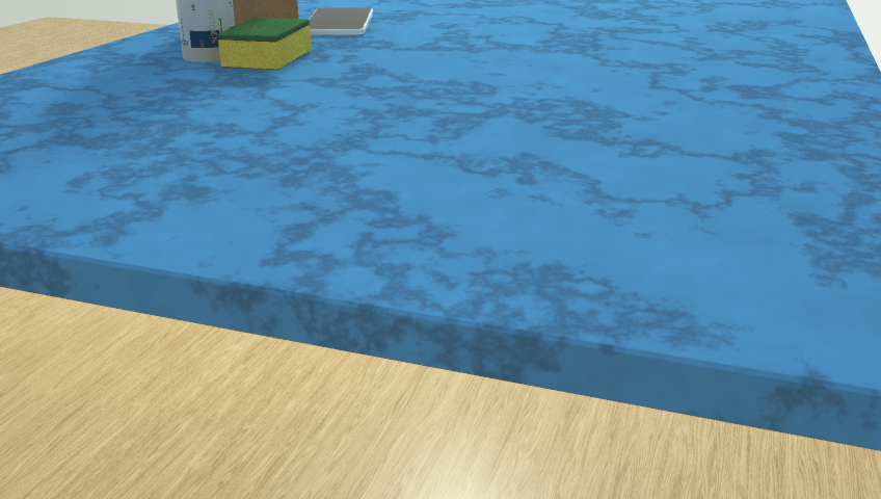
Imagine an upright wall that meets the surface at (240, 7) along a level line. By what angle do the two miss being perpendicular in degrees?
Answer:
~90°.
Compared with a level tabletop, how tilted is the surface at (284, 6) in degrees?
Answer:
~90°.
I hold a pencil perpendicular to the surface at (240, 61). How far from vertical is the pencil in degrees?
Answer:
~88°.
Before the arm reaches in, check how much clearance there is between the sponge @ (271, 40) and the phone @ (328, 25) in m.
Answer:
~0.080 m.
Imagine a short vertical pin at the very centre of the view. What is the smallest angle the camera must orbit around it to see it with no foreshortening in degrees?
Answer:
~25°.
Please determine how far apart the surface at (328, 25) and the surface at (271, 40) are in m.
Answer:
~0.211 m.
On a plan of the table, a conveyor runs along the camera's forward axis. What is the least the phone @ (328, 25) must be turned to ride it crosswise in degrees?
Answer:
~90°.
